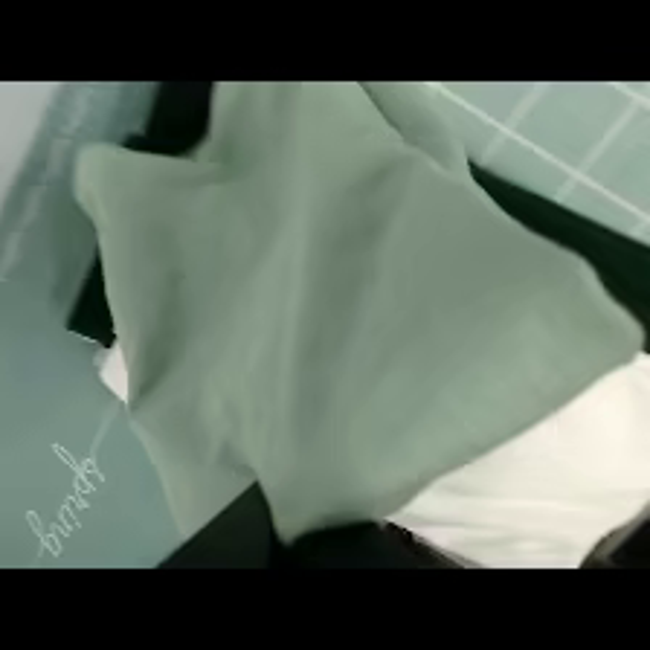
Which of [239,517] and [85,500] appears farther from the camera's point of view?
[85,500]

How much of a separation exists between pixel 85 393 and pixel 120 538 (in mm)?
122

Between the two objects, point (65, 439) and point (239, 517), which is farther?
point (65, 439)

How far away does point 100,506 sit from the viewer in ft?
1.73

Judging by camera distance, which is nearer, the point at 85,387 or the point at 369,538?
the point at 369,538

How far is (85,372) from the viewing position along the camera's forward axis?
0.50 m

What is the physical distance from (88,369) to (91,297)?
0.06 m

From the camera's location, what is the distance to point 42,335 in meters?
0.50

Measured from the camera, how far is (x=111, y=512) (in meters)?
0.53

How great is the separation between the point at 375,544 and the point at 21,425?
0.44 meters

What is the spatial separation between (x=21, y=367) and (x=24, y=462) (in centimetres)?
8.0

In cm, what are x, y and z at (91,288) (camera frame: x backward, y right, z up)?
(-46.3, -13.3, 5.1)

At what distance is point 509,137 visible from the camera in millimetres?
387

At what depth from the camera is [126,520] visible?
0.53 m

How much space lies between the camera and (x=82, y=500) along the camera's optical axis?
52.8cm

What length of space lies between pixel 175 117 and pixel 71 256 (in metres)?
0.13

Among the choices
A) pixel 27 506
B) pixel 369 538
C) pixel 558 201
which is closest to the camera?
pixel 369 538

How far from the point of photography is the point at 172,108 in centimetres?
41.1

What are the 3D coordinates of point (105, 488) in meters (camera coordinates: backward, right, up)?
(-0.522, -0.138, -0.100)

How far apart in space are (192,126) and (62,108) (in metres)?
0.11

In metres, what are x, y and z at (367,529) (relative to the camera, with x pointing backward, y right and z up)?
(-0.150, 0.019, -0.038)

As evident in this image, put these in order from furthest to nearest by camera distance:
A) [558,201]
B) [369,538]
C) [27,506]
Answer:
[27,506] → [558,201] → [369,538]

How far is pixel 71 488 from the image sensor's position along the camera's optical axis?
530 millimetres
